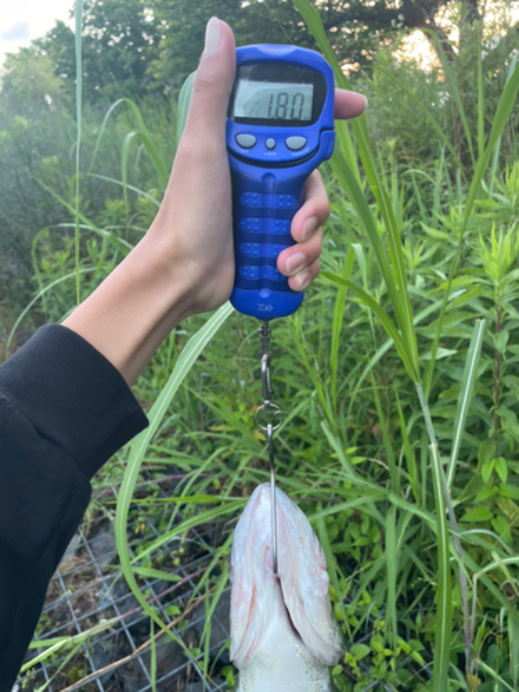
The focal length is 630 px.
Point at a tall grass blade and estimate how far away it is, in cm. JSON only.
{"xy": [146, 442], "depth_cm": 54.3}
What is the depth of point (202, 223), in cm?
60.1
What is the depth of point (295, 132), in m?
0.54
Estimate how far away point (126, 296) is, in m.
0.57
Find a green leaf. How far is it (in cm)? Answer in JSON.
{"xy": [465, 393], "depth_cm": 57.3}
